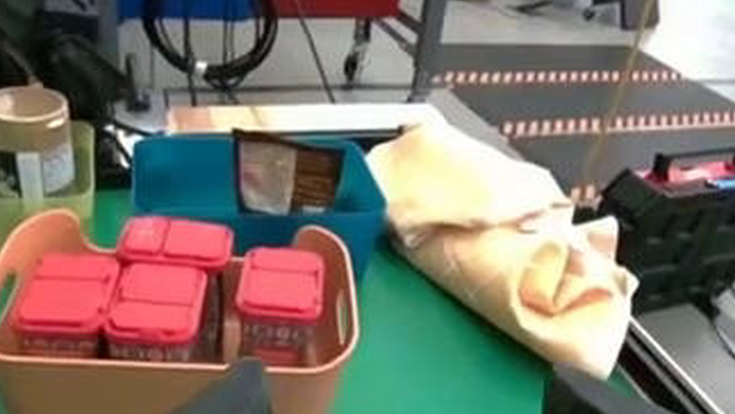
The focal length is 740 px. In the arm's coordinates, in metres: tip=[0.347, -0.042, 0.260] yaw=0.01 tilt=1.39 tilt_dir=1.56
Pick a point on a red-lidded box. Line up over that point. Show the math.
Red-lidded box: pixel (281, 283)
Where the gripper would land: below the picture
Error right in the picture ≈ -0.031 m
Error up in the picture ≈ 0.273 m
Picture right, in the arm's axes = (cos(yaw), sin(yaw)) = (cos(0.01), sin(0.01)) = (1.000, 0.010)
Picture up, in the arm's axes = (-sin(yaw), cos(yaw)) = (-0.010, 1.000)
Move = error right · picture right + error up · picture up = -0.031 · (1.000, 0.010) + 0.273 · (-0.010, 1.000) = (-0.034, 0.273) m
Target = tip + move = (0.347, -0.042) + (-0.034, 0.273) = (0.313, 0.231) m
Length of the move = √((-0.034)² + 0.273²) = 0.275 m
Lined up before the move (within 0.02 m)? 0.275 ≥ 0.02, so no
